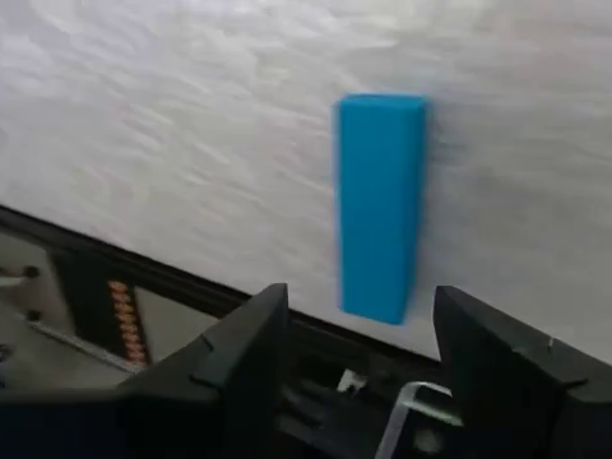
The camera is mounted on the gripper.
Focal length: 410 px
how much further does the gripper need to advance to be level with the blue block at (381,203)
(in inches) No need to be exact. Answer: 1
